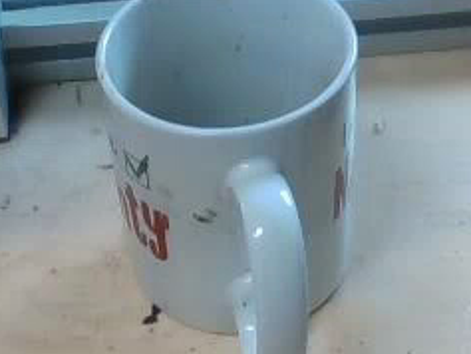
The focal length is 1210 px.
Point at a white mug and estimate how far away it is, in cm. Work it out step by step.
Location: (227, 70)
Endpoints: (114, 170), (348, 179)
Apparent size = sqrt((348 - 114)**2 + (179 - 170)**2) = 234 px
True size ~ 7.7 cm
Distance from the camera = focal length * true size / apparent size = 1210 * 7.7 / 234 = 39.8 cm
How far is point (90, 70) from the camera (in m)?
0.53
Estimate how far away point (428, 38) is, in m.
0.52
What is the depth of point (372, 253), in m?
0.45
